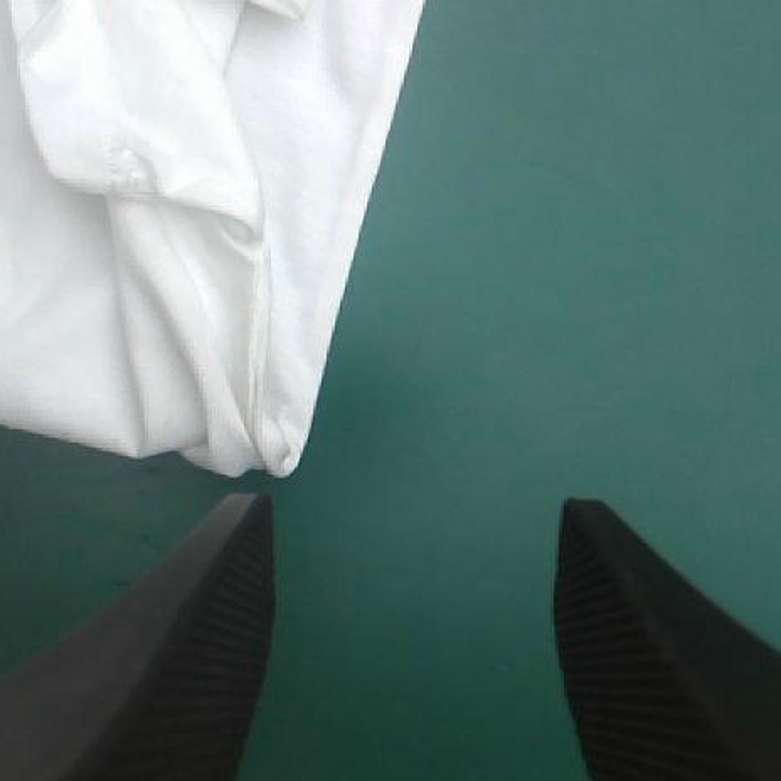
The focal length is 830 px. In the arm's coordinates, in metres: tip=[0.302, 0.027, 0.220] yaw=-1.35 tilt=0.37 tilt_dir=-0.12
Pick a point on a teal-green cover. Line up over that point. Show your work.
Teal-green cover: pixel (679, 228)
Going straight down, the gripper lands at: (351, 434)
Gap right in the picture ≈ 0.107 m
Gap up in the picture ≈ 0.069 m
Picture right, in the arm's axes = (cos(yaw), sin(yaw)) = (cos(-1.35), sin(-1.35)) = (0.219, -0.976)
Picture up, in the arm's axes = (-sin(yaw), cos(yaw)) = (0.976, 0.219)
Move = gap right · picture right + gap up · picture up = 0.107 · (0.219, -0.976) + 0.069 · (0.976, 0.219) = (0.091, -0.089) m
Target = tip + move = (0.302, 0.027) + (0.091, -0.089) = (0.393, -0.062) m
Length of the move = √(0.091² + (-0.089)²) = 0.127 m
Lined up already (within 0.02 m)? 0.127 ≥ 0.02, so no
